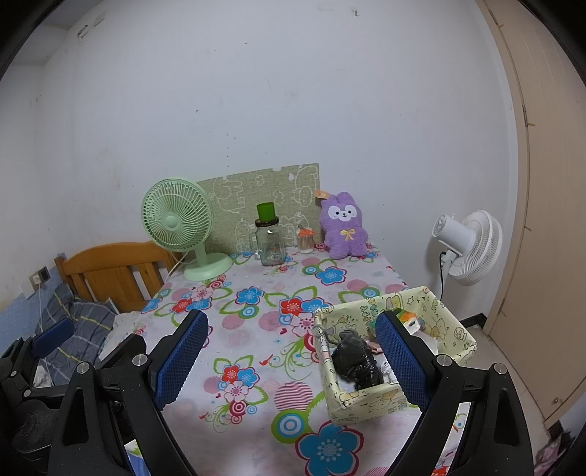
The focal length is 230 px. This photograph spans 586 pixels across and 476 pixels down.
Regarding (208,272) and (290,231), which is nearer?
(208,272)

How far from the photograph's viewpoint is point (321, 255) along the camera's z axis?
0.71m

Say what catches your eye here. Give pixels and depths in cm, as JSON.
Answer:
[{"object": "purple plush bunny", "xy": [342, 227], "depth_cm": 66.2}, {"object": "paper-covered box", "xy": [453, 330], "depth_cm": 23.8}, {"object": "black bag", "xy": [355, 361], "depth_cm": 25.1}, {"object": "white fan", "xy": [469, 247], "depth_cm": 60.9}]

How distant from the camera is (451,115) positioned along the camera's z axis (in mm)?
606

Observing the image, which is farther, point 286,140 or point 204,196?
point 286,140

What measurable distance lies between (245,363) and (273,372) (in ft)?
0.18

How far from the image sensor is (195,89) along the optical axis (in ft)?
1.91

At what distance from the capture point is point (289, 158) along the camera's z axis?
0.70 m

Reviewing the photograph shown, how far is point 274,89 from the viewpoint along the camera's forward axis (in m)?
0.60

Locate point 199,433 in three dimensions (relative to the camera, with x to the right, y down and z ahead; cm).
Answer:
(-13.2, 26.1, 22.4)

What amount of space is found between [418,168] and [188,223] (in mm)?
797

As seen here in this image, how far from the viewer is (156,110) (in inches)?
23.49

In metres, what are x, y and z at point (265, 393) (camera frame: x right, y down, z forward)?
(-0.039, 0.218, 0.295)

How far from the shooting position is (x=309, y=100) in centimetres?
61.8

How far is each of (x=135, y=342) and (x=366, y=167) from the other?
77.7 cm

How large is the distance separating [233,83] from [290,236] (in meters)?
0.59

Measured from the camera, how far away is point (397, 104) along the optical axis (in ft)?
2.00

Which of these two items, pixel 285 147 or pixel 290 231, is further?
pixel 290 231
